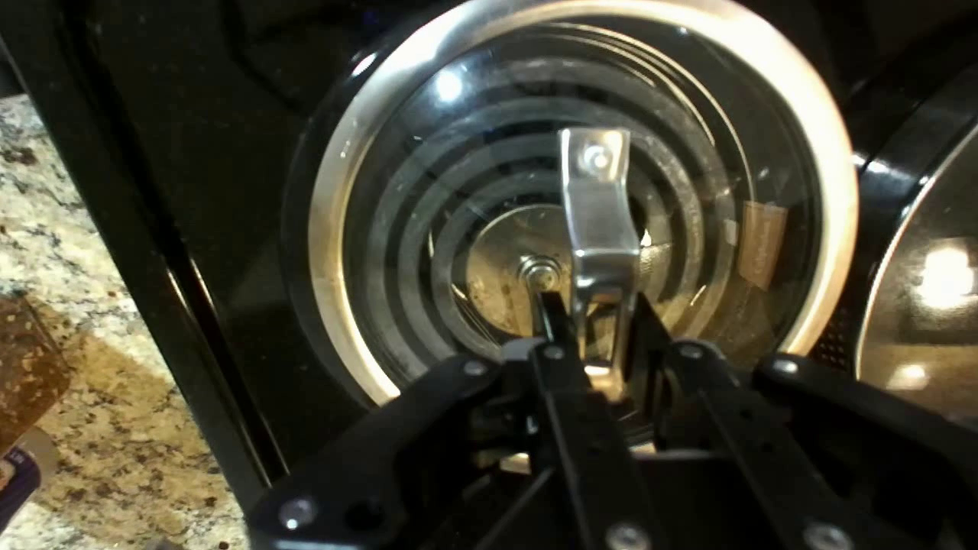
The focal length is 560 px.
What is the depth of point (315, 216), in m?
0.18
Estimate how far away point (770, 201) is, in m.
0.18
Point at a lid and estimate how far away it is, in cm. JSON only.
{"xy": [439, 226], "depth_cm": 19.4}
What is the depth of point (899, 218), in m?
0.18
